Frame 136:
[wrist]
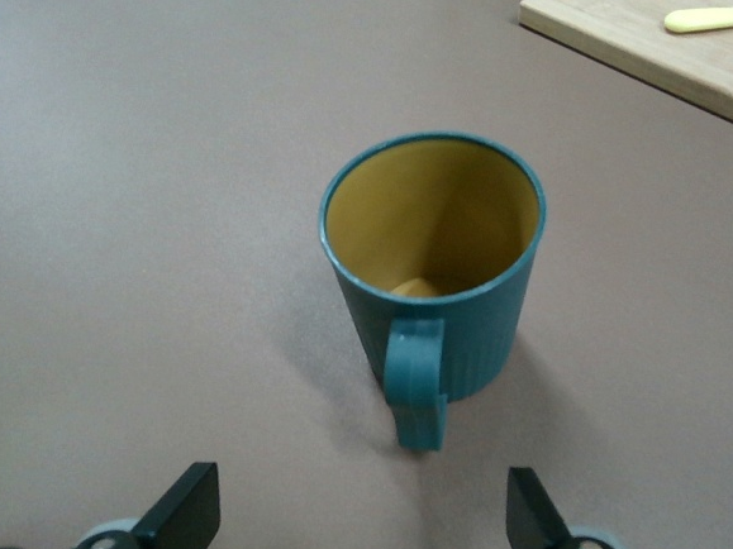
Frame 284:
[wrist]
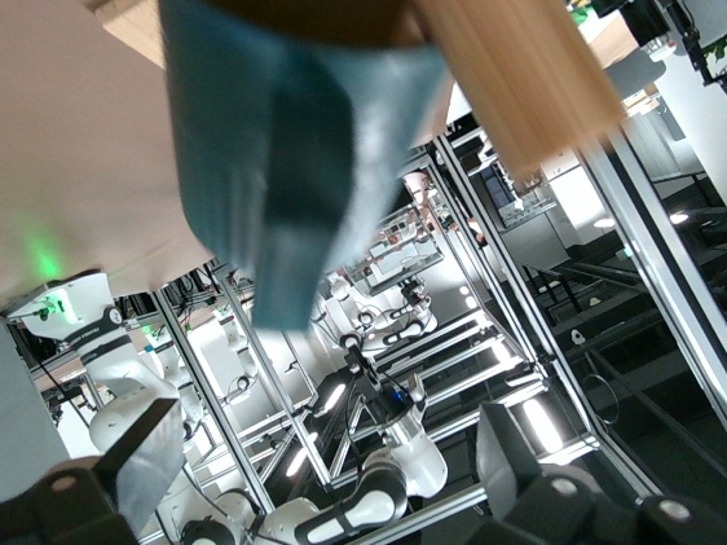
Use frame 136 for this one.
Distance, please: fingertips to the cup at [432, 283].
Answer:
roughly 0.137 m
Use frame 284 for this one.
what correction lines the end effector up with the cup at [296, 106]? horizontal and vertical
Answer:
left by 0.004 m; up by 0.096 m
